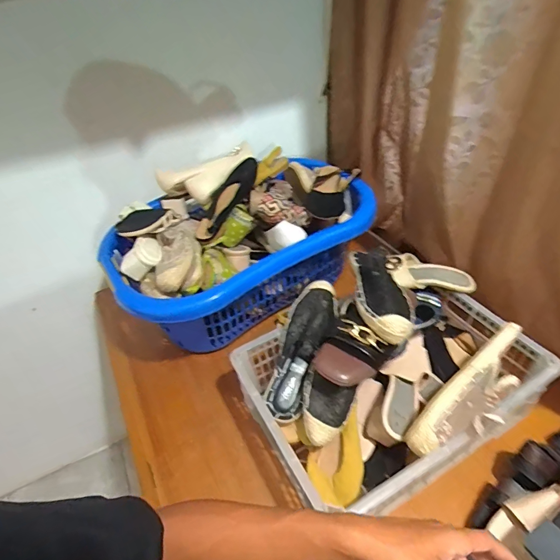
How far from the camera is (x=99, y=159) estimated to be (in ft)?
2.832

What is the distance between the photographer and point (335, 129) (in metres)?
1.078

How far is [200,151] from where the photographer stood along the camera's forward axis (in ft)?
3.335

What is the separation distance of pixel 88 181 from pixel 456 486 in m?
0.975

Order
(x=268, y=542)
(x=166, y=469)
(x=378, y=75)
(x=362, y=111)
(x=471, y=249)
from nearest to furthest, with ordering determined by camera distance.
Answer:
(x=268, y=542)
(x=166, y=469)
(x=471, y=249)
(x=378, y=75)
(x=362, y=111)

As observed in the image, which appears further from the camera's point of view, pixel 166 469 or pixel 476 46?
pixel 166 469

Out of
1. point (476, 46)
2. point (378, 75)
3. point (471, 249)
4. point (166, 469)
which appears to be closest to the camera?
point (476, 46)

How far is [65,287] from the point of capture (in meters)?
1.003

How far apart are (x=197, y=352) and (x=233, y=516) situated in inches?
19.20

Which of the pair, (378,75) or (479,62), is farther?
(378,75)

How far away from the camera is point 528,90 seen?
0.529m

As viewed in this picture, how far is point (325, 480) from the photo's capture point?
0.583 metres

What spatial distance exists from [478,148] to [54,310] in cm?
108.1

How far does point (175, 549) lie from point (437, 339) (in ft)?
1.787

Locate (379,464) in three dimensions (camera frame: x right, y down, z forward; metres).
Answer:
(0.157, 0.292, 0.591)

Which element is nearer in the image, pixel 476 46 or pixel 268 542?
pixel 268 542

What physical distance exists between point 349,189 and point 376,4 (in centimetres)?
37.1

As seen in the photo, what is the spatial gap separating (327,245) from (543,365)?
0.408 m

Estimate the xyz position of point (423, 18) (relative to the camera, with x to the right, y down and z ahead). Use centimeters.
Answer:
(28.5, -52.1, 74.4)

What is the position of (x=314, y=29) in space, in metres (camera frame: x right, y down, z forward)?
(0.082, -0.601, 0.894)

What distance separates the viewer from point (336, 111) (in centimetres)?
102.7

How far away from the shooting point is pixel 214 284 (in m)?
0.701

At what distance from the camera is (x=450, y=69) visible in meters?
0.591
